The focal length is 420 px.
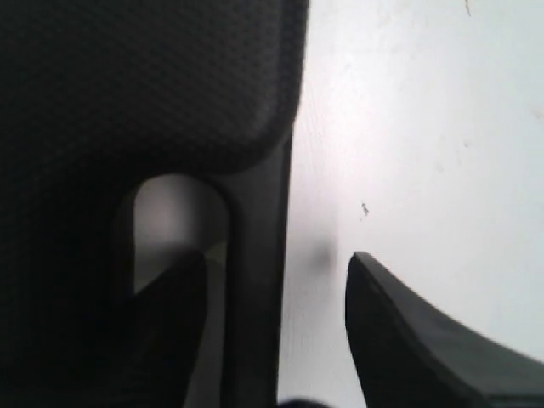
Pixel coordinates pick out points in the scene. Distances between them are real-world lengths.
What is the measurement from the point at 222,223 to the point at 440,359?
0.078 meters

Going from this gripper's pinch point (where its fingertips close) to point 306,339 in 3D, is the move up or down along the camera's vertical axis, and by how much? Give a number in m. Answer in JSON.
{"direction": "down", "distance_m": 0.018}

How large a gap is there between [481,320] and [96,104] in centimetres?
14.8

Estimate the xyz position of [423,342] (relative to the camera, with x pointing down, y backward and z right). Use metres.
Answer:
(0.026, -0.071, 0.026)

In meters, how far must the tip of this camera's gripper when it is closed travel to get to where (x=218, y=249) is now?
0.025

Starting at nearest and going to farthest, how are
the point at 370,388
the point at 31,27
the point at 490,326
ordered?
the point at 31,27 → the point at 370,388 → the point at 490,326

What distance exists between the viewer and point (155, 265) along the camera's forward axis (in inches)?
5.09

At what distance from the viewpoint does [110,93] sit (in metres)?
0.068

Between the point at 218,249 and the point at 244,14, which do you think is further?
the point at 218,249

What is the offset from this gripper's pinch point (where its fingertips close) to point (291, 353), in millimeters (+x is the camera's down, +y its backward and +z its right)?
(23, -23, 5)

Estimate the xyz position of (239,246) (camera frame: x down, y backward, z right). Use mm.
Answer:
(13, -95, -7)

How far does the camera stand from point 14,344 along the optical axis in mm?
73

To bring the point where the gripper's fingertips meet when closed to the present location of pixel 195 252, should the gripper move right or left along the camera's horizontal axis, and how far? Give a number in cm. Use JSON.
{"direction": "left", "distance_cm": 2.2}

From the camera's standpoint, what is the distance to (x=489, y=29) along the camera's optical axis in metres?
0.134

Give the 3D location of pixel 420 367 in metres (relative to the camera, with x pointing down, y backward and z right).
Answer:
(0.029, -0.067, 0.024)

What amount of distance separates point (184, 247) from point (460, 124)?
9.8 centimetres

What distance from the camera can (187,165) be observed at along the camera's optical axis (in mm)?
74

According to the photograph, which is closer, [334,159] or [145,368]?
[145,368]

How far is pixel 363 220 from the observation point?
13.9 cm

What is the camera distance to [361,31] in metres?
0.128

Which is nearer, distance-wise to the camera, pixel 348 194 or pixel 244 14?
pixel 244 14

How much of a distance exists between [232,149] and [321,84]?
65mm

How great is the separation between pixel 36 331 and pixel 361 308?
0.229 ft

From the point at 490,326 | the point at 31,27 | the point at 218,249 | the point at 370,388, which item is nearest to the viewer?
the point at 31,27

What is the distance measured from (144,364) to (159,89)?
0.146 feet

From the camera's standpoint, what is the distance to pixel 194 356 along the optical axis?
0.351 ft

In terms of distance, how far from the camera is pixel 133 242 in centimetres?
12.6
